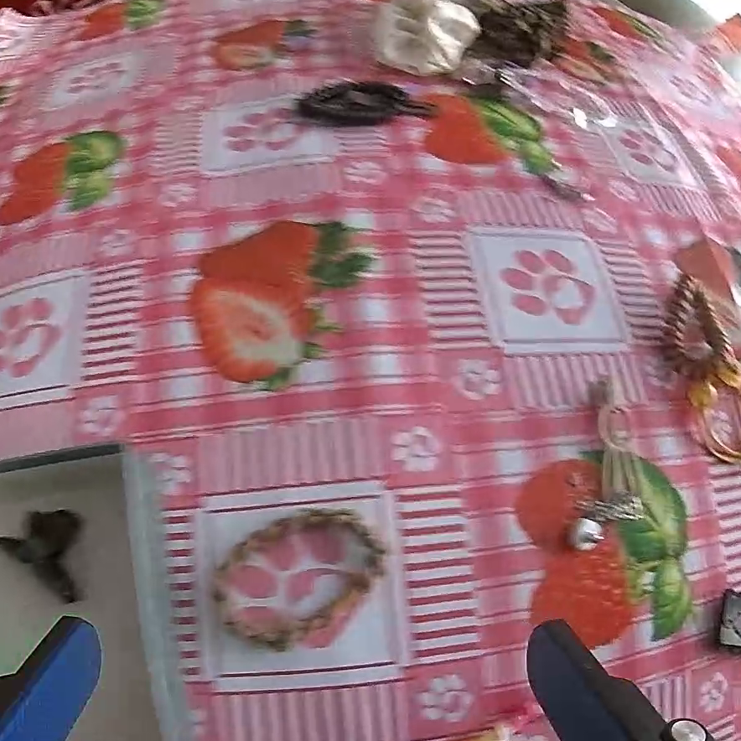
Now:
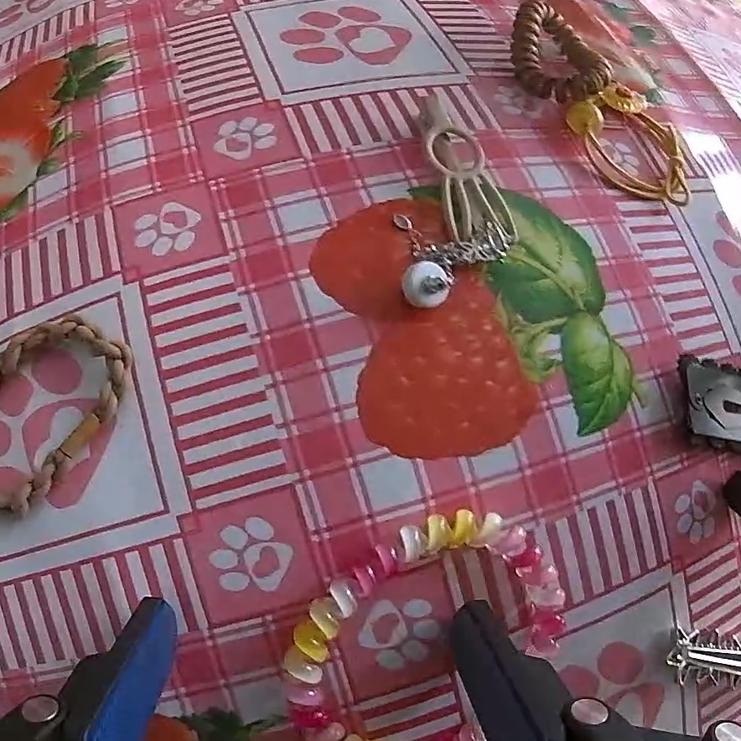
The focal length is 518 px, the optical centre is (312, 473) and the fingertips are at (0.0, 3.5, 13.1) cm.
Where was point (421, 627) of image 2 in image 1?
out of view
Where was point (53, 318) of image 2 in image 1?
[322, 500]
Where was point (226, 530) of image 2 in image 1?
[433, 680]
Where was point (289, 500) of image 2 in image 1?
[476, 666]
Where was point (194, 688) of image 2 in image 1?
out of view
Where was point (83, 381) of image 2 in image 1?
[346, 559]
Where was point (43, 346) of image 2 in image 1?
[317, 524]
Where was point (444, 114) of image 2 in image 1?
[613, 388]
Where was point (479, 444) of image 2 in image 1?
[595, 642]
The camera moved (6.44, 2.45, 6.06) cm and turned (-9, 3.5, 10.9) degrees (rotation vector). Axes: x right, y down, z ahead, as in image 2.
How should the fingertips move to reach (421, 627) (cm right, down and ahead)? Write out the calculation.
Same point in image 1: out of view, so can't triangulate
Depth by eye ≈ 12.2 cm
Right of the camera ≈ 2.7 cm
Down from the camera ≈ 3.8 cm
From the fingertips = (right, down, depth) − fingertips = (2.7, 3.8, 12.2) − (0.0, 3.5, 13.1) = (2.7, 0.3, -0.9) cm
Is that point where the fingertips would close? maybe
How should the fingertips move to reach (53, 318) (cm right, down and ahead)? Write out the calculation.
Same point in image 1: (322, 500)
Lens distortion: too large to triangulate
Depth by eye ≈ 13.0 cm
Right of the camera ≈ -7.4 cm
Down from the camera ≈ -4.4 cm
From the fingertips = (right, down, depth) − fingertips = (-7.4, -4.4, 13.0) − (0.0, 3.5, 13.1) = (-7.4, -7.9, -0.1) cm
Is that point where the fingertips would close? no
